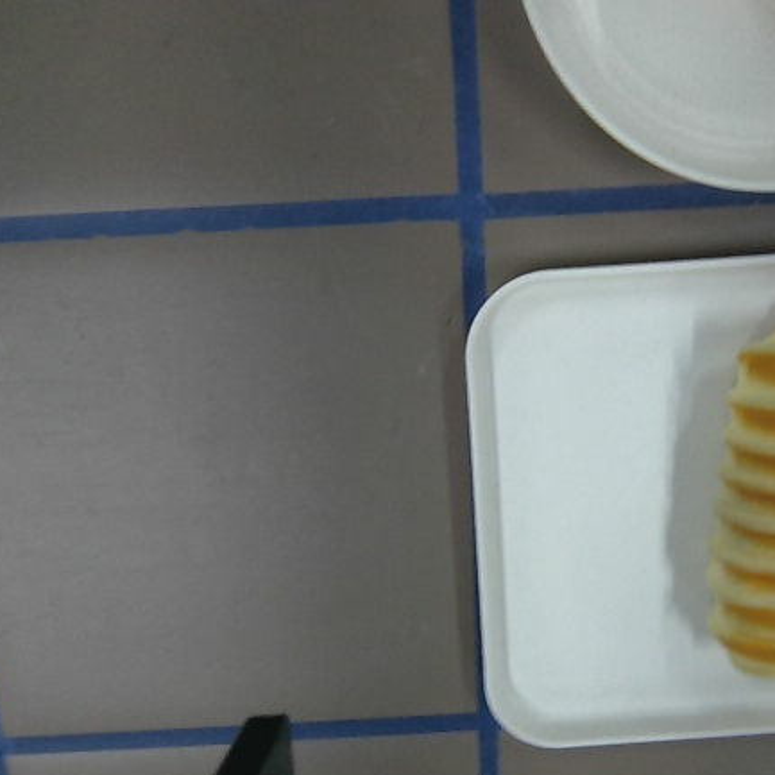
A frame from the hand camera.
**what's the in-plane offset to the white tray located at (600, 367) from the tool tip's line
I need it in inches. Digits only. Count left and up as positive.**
[-1.6, 2.4]

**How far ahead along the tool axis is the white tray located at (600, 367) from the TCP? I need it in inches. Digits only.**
8.0

